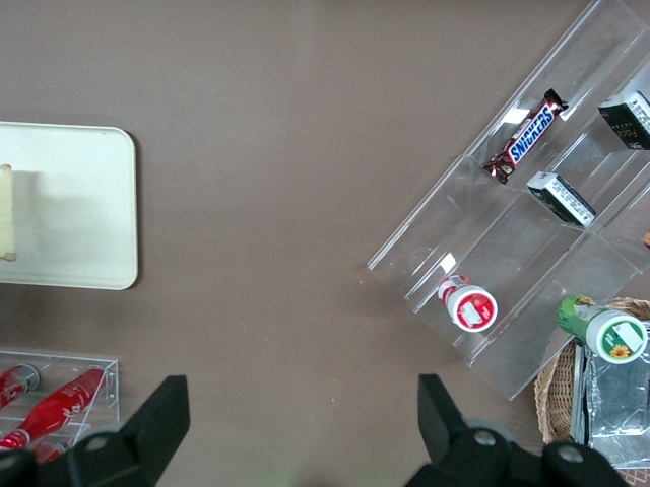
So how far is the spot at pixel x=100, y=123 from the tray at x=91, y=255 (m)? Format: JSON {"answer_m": 0.206}
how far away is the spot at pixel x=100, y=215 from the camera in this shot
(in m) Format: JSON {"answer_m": 0.637}
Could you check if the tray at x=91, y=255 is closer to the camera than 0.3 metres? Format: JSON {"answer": false}
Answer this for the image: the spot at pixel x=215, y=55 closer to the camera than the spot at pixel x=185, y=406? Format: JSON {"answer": false}
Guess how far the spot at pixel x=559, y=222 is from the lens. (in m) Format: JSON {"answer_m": 0.600}
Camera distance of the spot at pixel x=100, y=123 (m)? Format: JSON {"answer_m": 0.617}
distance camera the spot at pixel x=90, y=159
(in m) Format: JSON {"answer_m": 0.624}
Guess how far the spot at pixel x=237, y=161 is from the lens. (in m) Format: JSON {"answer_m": 0.614}
